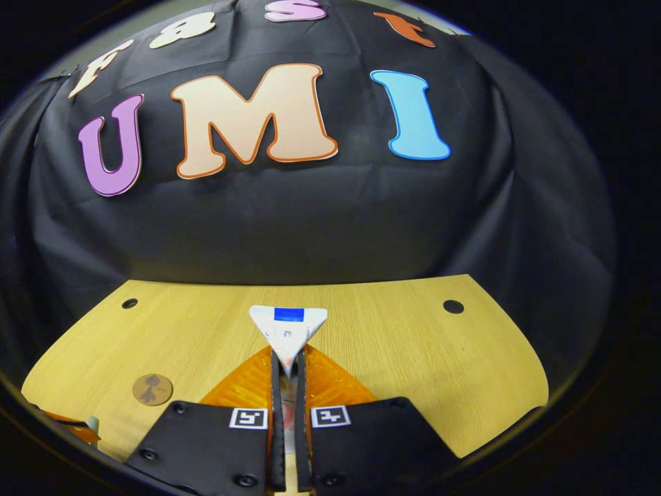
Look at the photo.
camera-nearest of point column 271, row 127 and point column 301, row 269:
point column 271, row 127
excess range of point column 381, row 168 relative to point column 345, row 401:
372 millimeters
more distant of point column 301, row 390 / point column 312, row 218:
point column 312, row 218
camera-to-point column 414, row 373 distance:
288 millimeters
